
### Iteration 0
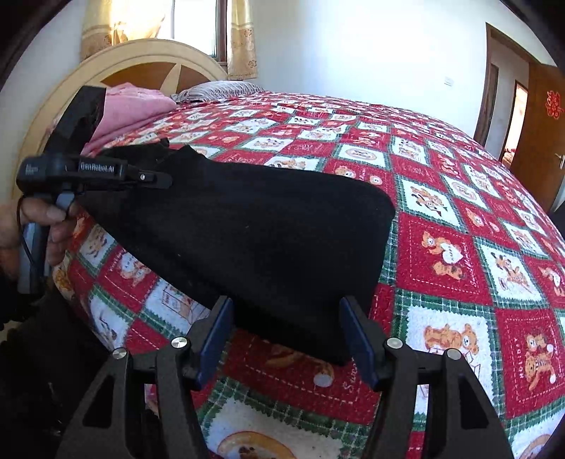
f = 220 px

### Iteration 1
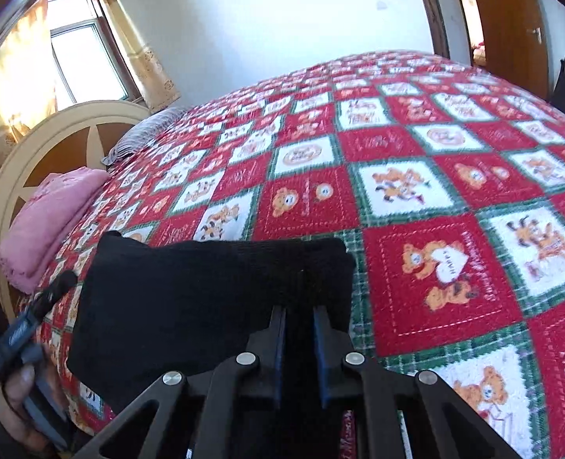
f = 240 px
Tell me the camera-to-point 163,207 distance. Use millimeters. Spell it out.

three hundred fifty-five millimetres

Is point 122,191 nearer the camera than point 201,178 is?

no

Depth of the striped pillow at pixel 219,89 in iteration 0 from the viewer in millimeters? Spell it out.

one thousand seventy-five millimetres

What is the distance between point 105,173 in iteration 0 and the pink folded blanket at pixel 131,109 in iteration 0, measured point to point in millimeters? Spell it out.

seven hundred eighty-eight millimetres

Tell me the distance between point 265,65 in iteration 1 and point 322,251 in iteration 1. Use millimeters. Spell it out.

two thousand three hundred sixty-seven millimetres

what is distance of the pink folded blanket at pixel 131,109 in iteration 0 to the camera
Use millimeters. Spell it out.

five hundred seventy millimetres

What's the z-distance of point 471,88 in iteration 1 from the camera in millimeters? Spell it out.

three hundred fifty-four millimetres

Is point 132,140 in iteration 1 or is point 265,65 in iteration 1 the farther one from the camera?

point 265,65 in iteration 1

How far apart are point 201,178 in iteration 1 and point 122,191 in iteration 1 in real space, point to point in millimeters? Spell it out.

three hundred seventy-two millimetres

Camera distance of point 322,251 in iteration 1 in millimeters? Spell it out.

one hundred forty-seven millimetres

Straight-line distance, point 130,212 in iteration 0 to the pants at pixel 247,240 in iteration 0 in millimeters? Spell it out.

one hundred fifty-three millimetres

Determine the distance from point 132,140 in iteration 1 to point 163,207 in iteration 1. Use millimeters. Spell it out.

one thousand sixty-five millimetres

